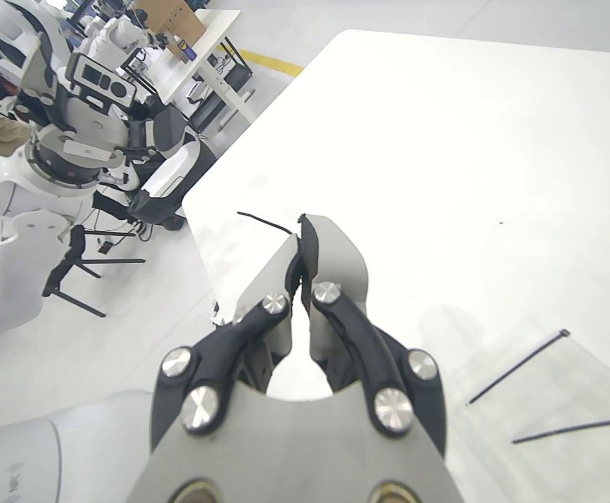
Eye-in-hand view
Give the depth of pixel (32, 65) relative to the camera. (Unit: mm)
192
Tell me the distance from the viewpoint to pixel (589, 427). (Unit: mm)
191
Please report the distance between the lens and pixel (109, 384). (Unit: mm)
1788
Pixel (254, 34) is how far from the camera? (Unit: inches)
97.1
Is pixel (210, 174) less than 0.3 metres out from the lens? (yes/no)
no
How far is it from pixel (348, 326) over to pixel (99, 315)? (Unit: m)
2.682
